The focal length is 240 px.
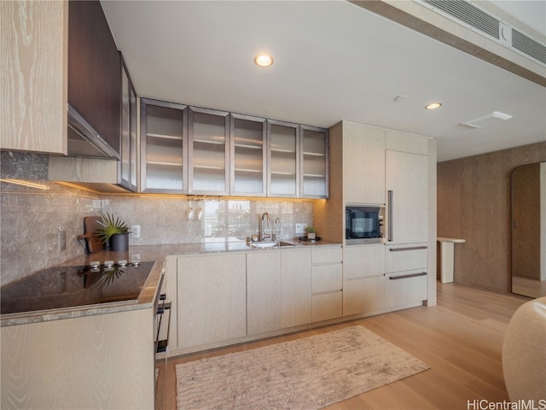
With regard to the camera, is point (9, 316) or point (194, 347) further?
point (194, 347)

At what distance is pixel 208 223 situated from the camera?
2.69 meters

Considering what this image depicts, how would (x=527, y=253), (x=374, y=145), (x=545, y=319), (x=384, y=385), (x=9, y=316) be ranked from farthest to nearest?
(x=527, y=253) → (x=374, y=145) → (x=384, y=385) → (x=545, y=319) → (x=9, y=316)

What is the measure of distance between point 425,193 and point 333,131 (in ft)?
4.92

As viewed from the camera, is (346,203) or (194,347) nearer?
(194,347)

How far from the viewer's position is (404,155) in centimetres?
303

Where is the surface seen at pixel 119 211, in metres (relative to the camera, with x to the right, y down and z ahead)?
(-1.55, 0.06, 2.38)

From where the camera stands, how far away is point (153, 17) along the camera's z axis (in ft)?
4.17

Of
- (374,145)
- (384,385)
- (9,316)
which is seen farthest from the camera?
(374,145)

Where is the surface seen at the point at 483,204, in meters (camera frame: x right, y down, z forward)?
(3.57, -0.01, 4.02)

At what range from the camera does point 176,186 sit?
7.57ft

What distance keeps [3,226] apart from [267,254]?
68.8 inches

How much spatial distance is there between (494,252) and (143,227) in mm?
5179

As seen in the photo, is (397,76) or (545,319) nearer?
(545,319)

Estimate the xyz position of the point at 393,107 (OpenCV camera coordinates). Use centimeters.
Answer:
(119, -96, 233)

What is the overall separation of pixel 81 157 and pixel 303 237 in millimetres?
2400

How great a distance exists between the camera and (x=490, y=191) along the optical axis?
12.9ft

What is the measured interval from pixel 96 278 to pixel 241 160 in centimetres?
168

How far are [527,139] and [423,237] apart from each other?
6.86 ft

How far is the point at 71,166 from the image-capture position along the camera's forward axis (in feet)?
4.78

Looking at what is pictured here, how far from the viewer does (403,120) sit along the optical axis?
2678 millimetres

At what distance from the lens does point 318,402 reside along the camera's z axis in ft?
5.10

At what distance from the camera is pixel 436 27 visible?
1.26 meters
